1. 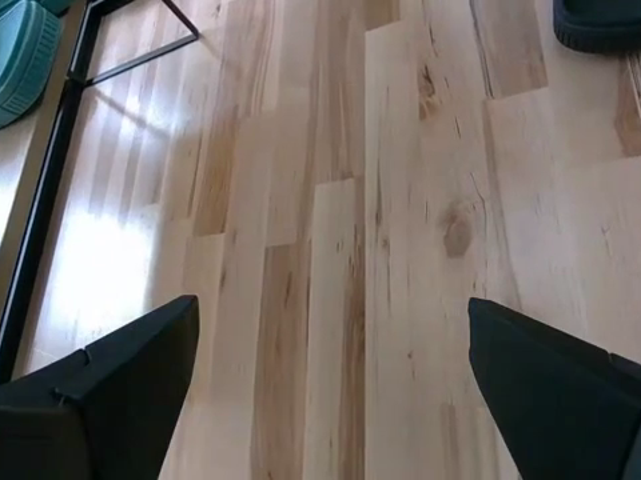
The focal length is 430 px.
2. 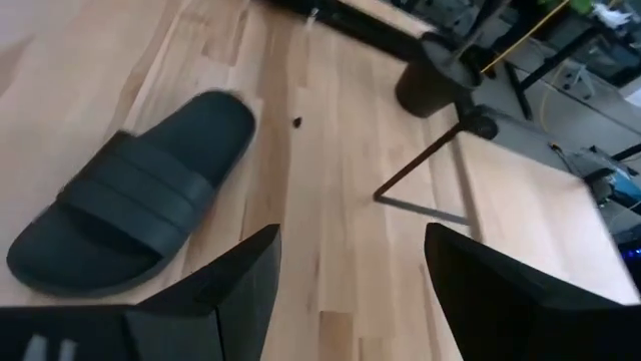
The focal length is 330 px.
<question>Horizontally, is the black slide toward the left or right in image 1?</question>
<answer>right</answer>
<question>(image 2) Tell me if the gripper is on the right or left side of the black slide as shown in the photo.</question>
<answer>right</answer>
